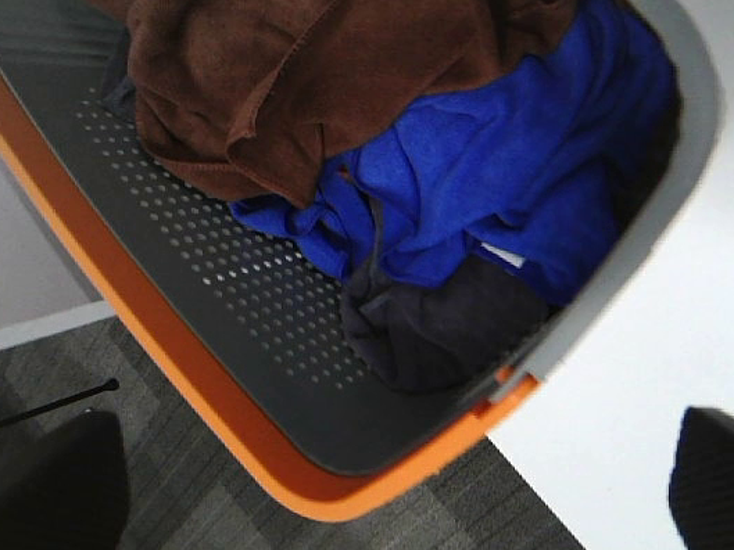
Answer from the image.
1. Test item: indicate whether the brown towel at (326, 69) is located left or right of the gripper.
Left.
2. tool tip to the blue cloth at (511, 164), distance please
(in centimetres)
24.3 centimetres.
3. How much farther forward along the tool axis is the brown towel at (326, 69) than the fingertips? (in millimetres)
287 millimetres.
